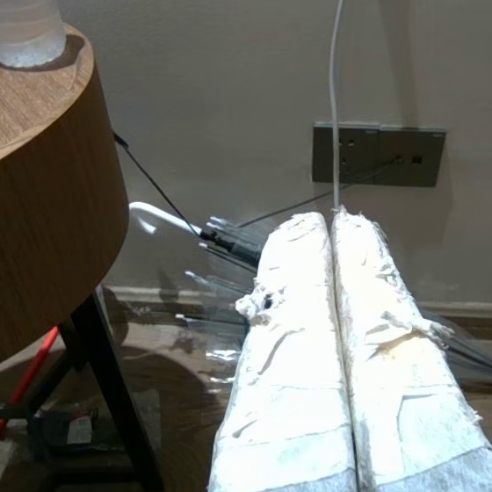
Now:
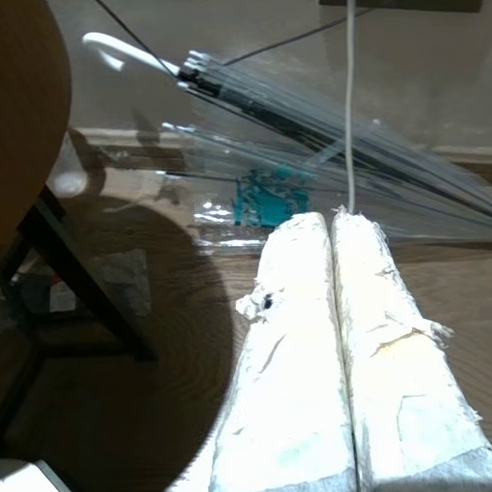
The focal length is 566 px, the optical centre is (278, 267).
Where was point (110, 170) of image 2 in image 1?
[132, 324]
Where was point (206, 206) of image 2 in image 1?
[217, 348]
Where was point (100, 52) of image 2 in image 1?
[139, 219]
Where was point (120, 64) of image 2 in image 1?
[153, 229]
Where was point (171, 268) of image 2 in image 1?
[182, 406]
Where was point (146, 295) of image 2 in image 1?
[157, 430]
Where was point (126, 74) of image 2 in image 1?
[157, 237]
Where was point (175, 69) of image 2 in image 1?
[198, 230]
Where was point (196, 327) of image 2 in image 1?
[202, 460]
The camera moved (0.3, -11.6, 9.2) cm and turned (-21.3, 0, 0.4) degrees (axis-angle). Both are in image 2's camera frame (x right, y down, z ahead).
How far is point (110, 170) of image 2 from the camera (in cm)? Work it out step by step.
Match in image 1: (132, 324)
Lens distortion: small
With the camera's turn undone = (132, 324) rotated by (21.3, 0, -0.4) degrees = (127, 111)
Disparity in y = 111 - 170 = -59 px
Pixels from centre = 111 - 267 = -156 px
Depth = (focal length × move down - pixels from centre × move ahead) / disparity = (566 × (-11.6) - (-156) × 9.2) / (-59) = (-6565.6 - (-1435.2)) / (-59) = -5130.4 / (-59) = 87.0 cm
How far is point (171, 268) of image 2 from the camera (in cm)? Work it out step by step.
Match in image 1: (182, 406)
Lens distortion: small
With the camera's turn undone = (182, 406) rotated by (21.3, 0, -0.4) degrees = (184, 193)
Disparity in y = 193 - 268 = -75 px
Pixels from centre = 193 - 267 = -74 px
Depth = (focal length × move down - pixels from centre × move ahead) / disparity = (566 × (-11.6) - (-74) × 9.2) / (-75) = (-6565.6 - (-680.8)) / (-75) = -5884.8 / (-75) = 78.5 cm
